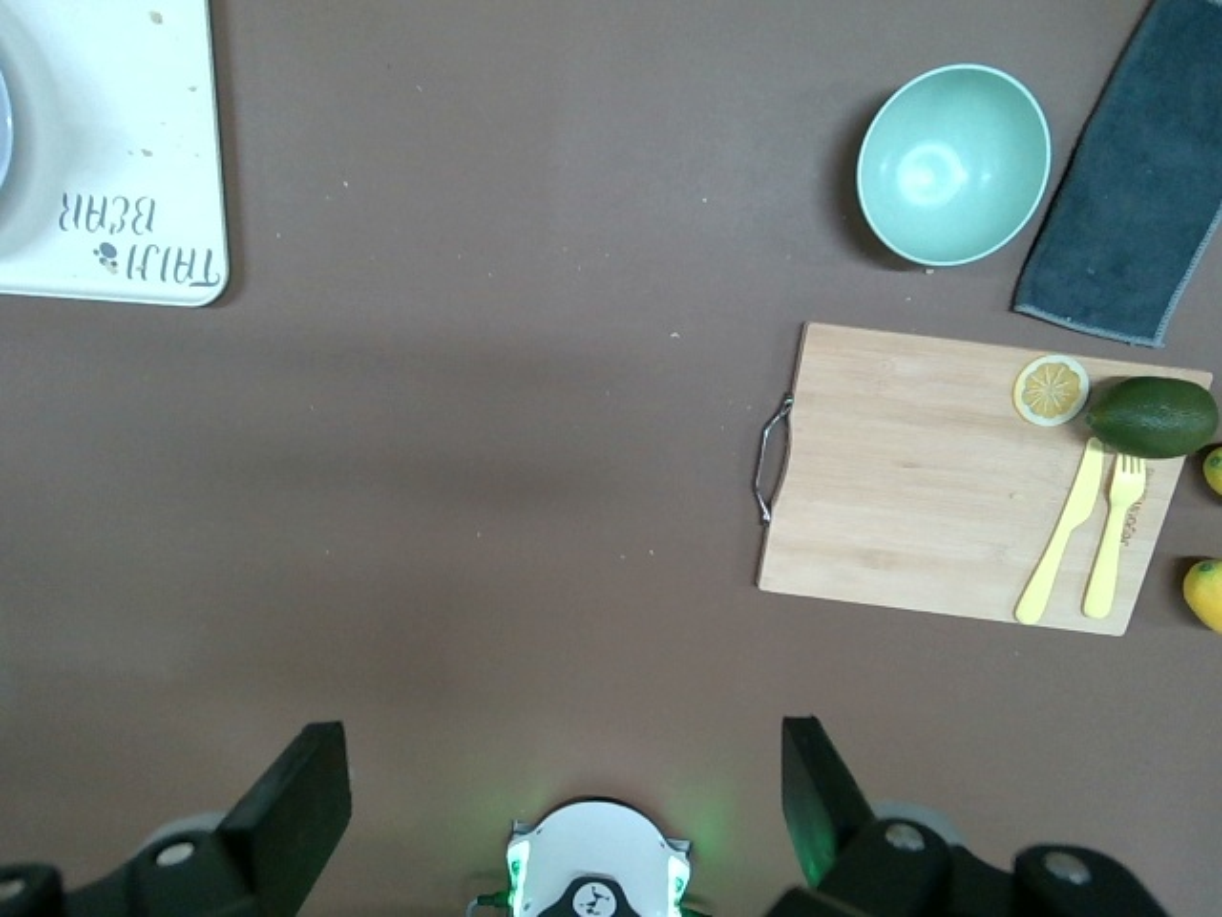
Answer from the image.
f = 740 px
Planning a pinch grasp on the green bowl located at (957, 151): how wide is it in mm? Reply in plain English. -> 131 mm wide.
